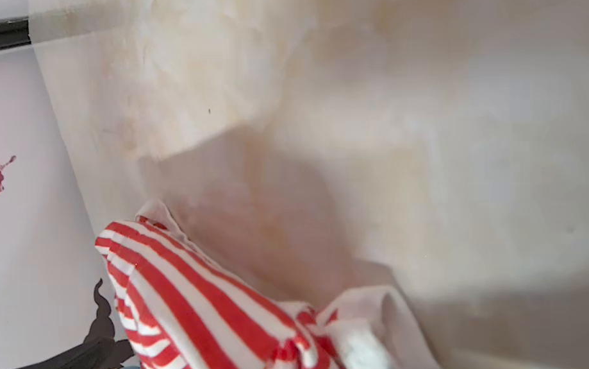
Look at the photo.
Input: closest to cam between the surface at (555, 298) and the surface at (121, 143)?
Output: surface at (555, 298)
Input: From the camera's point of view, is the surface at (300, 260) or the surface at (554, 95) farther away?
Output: surface at (300, 260)
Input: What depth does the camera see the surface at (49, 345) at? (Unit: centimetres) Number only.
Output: 68.3
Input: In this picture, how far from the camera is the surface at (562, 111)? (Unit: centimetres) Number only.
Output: 6.5
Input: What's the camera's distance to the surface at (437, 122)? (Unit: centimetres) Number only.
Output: 8.2
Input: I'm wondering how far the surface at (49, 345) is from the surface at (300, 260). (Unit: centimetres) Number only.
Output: 71.6
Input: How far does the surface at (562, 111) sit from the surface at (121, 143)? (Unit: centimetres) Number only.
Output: 29.1
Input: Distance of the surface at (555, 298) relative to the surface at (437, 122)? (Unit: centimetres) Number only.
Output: 3.2
